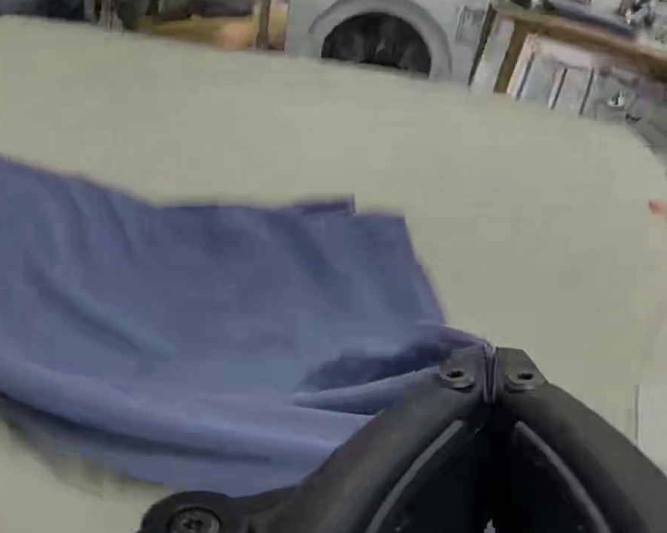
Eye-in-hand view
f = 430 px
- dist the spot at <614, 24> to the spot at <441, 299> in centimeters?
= 118.5
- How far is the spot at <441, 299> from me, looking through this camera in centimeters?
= 40.2
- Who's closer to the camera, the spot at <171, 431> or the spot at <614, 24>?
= spot at <171, 431>
